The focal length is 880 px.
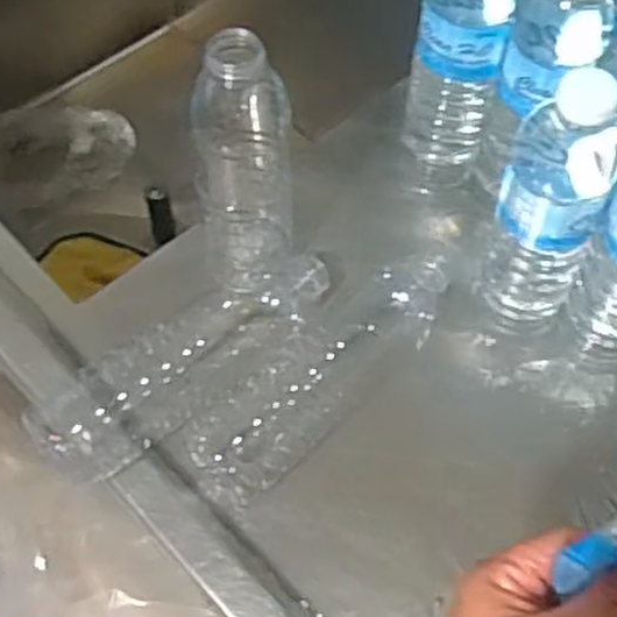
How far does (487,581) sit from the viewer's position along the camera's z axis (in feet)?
1.128

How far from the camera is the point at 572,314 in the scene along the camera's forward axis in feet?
1.946

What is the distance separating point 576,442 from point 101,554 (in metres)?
0.447

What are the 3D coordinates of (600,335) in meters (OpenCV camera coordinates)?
(0.200, 0.019, 0.590)

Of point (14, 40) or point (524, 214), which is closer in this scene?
point (524, 214)

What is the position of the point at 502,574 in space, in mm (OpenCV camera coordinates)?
(77, 105, 344)

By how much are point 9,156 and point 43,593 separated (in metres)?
0.648

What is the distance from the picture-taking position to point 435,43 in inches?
22.29

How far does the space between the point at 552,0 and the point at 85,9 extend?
0.851 metres

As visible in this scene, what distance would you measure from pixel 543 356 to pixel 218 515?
0.789 ft

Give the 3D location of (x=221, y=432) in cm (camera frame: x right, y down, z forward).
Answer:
(-5.0, 7.2, 52.0)

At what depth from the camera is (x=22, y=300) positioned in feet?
2.019

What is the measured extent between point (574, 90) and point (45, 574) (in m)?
0.573

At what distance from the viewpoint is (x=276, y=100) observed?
50.1 centimetres

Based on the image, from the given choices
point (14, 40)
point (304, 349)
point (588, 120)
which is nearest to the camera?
point (588, 120)

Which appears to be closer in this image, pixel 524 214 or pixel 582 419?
pixel 524 214

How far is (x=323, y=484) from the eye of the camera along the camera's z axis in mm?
538

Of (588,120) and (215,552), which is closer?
(588,120)

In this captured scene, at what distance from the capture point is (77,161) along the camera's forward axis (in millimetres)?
1118

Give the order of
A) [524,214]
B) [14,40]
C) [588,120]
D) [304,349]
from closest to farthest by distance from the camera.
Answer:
[588,120]
[524,214]
[304,349]
[14,40]

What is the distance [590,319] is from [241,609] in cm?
29.4

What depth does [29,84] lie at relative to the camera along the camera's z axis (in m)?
1.212

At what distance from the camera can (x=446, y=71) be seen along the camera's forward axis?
57.7cm
